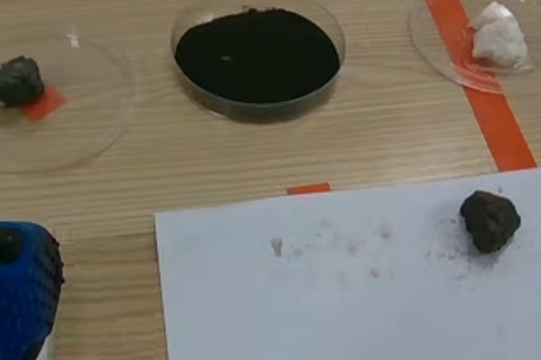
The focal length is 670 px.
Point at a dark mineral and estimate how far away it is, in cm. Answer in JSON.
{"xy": [491, 217], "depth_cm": 28.0}
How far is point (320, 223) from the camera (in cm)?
29.4
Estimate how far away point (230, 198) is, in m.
0.299
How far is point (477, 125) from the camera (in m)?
0.330
